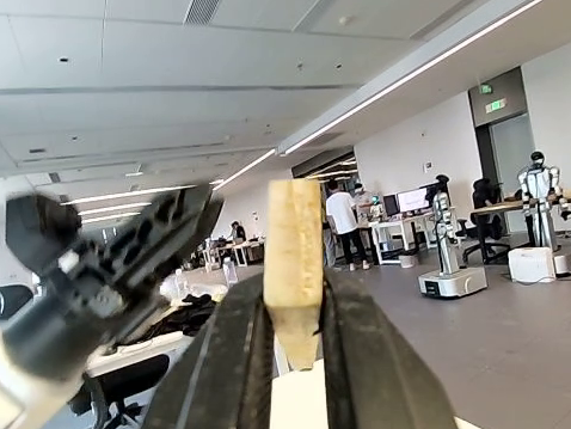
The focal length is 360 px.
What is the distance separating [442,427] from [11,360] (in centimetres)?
26.5

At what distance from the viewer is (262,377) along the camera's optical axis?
6.8 cm

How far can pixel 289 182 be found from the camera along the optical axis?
0.094 m

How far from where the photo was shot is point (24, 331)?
0.226 metres

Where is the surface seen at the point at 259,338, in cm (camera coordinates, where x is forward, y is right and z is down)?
(7.3, -0.5, 2.5)

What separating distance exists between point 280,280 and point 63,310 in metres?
0.192

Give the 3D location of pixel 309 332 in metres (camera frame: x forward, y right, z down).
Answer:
(0.088, 0.006, 0.030)

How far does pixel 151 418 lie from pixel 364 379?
35 mm

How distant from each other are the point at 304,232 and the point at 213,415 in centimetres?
4.6

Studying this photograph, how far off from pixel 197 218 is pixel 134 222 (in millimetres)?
38

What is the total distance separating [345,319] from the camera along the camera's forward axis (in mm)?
70

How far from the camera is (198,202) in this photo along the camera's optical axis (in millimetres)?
201

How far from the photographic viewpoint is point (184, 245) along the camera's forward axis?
202mm

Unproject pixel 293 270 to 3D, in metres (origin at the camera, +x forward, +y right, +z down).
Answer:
(0.085, 0.002, 0.013)

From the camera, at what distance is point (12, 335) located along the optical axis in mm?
228

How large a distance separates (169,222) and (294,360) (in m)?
0.125

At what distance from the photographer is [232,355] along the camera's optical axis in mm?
64

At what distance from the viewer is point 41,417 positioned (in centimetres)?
23.4
